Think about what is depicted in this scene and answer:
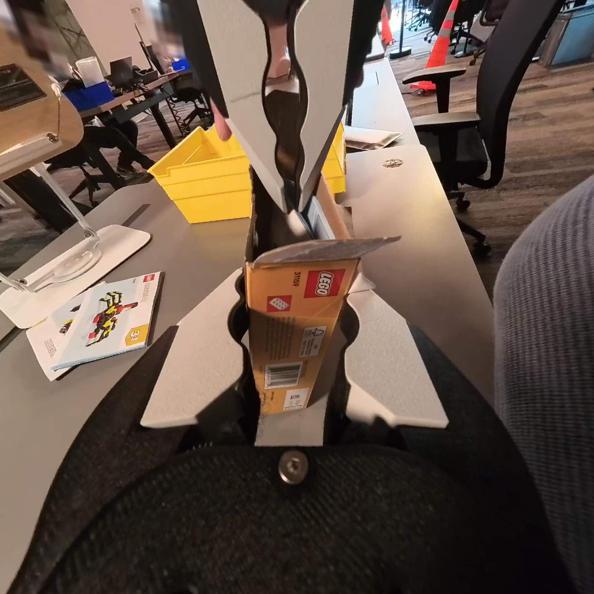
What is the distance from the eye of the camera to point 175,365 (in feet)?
0.25

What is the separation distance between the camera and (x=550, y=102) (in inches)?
82.79

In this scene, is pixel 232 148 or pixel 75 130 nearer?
pixel 75 130

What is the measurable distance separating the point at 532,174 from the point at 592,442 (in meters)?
2.09

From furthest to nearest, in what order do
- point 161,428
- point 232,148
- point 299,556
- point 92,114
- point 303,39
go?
point 92,114 → point 232,148 → point 303,39 → point 161,428 → point 299,556

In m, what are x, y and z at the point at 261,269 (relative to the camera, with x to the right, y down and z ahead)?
(-0.013, -0.010, 0.091)

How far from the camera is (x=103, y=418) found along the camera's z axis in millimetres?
62

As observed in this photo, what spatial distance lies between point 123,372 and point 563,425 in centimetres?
33.6

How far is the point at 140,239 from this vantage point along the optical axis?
451mm

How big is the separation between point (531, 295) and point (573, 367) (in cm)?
3.6

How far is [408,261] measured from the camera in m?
0.29

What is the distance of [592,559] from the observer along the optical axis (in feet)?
0.30

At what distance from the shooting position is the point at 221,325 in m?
0.09

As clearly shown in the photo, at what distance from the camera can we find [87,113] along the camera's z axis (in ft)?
5.61

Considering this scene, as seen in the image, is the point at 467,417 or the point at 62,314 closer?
the point at 467,417

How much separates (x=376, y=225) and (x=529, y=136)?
2.40 meters

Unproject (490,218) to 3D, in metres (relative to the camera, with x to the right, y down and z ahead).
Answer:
(1.031, -0.418, 1.330)

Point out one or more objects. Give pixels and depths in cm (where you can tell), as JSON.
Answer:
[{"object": "office chair", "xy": [482, 128]}, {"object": "yellow lego box", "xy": [302, 321], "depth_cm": 11.7}, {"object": "yellow bin", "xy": [205, 183], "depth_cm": 38.6}, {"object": "grey table", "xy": [404, 243]}, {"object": "grey sleeve", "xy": [546, 321], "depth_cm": 10.7}]
